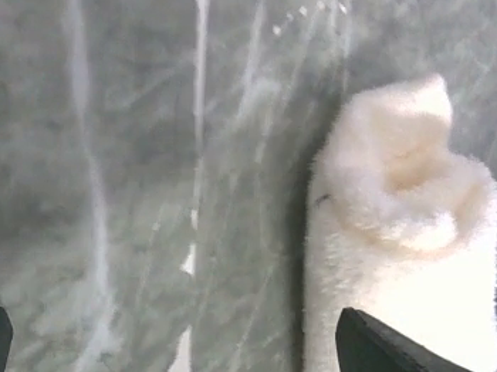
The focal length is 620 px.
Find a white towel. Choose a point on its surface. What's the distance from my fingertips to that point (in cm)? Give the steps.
Where the fingertips would meet: at (166, 317), depth ≈ 14.9 cm
White towel: at (403, 202), depth ≈ 19.7 cm
Forward = object depth - fingertip depth = 19.7 - 14.9 = 4.8 cm
Right of the fingertips ≈ 7.5 cm
Down from the fingertips ≈ -3.1 cm
Straight-line distance = √(forward² + right² + down²) = √(4.8² + 7.5² + (-3.1)²) = 9.4 cm
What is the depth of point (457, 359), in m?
0.21
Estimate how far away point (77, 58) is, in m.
0.15
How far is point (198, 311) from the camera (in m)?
0.20
